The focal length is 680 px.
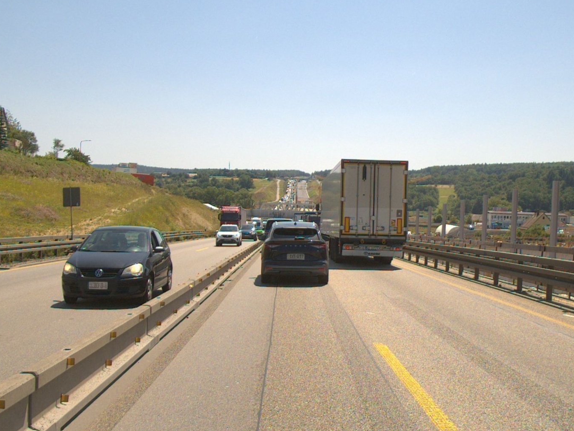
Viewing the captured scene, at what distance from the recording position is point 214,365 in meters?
7.56

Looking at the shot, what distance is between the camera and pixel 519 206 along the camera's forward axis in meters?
32.7

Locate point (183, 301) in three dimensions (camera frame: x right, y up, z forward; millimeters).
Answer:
(-1725, -1361, 11409)

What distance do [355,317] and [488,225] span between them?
1101 inches

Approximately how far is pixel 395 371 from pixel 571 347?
10.5 feet

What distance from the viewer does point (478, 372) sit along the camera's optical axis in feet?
24.3

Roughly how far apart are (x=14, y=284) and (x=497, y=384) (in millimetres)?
13560

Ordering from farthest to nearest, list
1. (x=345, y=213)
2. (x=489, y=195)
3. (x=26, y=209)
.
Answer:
(x=26, y=209) → (x=489, y=195) → (x=345, y=213)

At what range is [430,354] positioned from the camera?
836 centimetres

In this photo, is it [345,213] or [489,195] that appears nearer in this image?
[345,213]

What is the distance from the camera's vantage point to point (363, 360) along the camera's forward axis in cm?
792

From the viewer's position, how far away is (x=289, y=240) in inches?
684

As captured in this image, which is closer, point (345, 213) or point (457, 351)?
point (457, 351)

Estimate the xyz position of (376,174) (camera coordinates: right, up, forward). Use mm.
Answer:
(3413, 1492, 26038)

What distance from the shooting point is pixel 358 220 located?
25957 millimetres

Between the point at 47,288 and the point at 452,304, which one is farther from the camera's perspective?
the point at 47,288

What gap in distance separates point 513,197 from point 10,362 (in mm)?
28799

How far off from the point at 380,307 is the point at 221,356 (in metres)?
5.61

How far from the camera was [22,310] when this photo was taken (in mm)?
12065

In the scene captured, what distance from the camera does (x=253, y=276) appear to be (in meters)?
20.6

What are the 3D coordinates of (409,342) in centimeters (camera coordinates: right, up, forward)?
(166, -163, 918)

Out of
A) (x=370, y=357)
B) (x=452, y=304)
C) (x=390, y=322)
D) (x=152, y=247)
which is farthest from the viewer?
(x=152, y=247)

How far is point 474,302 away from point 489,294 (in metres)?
1.95
